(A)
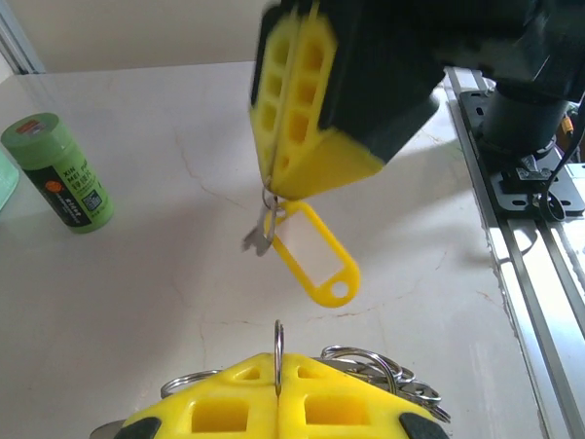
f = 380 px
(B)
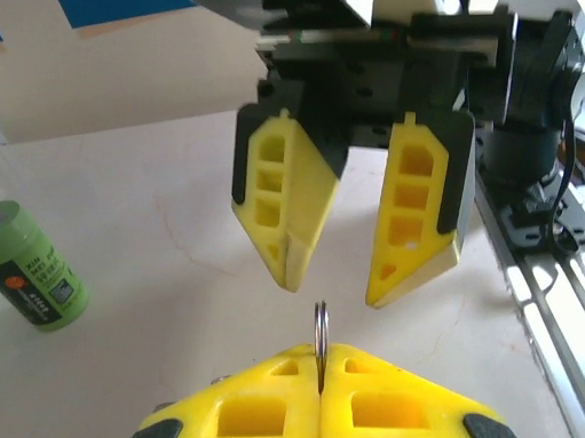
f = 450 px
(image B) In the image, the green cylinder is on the left.
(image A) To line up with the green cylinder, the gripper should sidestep left.
